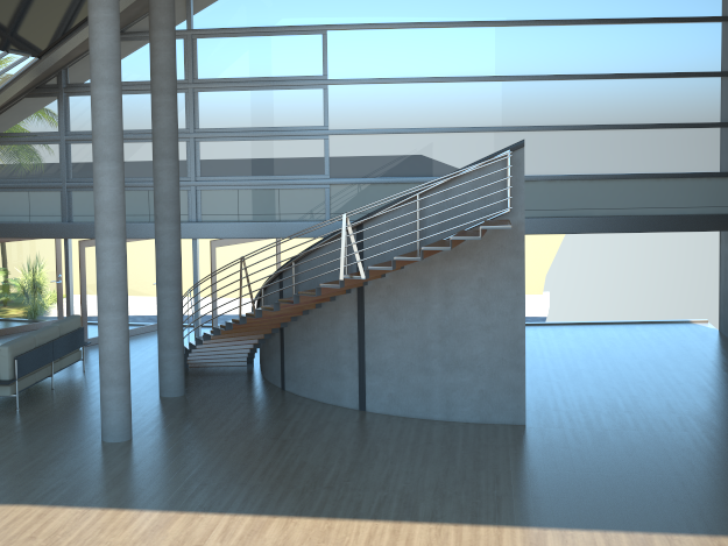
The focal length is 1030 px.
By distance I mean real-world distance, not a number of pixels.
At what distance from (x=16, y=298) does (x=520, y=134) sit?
10315 millimetres

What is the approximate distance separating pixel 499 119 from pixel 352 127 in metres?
2.61

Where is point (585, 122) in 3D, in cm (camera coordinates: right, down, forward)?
(393, -268, 1854)

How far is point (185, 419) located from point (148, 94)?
7279mm

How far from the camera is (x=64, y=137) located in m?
18.9

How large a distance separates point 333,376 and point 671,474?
190 inches

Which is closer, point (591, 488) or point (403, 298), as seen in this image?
point (591, 488)

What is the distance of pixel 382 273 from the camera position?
12889 mm

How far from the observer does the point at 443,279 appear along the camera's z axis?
13.4 metres

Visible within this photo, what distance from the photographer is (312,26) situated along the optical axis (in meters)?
18.1

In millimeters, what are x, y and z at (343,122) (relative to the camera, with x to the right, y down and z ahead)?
(-375, -2689, 18379)

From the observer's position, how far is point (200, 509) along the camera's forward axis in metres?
10.4

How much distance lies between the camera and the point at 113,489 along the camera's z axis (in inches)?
432

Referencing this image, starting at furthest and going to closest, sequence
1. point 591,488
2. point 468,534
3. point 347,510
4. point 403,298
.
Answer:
point 403,298, point 591,488, point 347,510, point 468,534

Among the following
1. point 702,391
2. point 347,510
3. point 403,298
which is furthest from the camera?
point 702,391

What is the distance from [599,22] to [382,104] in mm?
4069

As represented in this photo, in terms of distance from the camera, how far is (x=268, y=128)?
18426 mm

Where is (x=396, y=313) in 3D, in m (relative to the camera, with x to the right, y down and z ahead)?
(0.43, 0.53, 13.74)

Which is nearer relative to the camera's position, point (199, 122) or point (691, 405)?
point (691, 405)

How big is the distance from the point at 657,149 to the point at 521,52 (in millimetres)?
3002

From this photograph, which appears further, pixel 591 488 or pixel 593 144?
pixel 593 144

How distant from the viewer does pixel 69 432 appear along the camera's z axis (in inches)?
519

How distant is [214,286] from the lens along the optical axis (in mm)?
18400
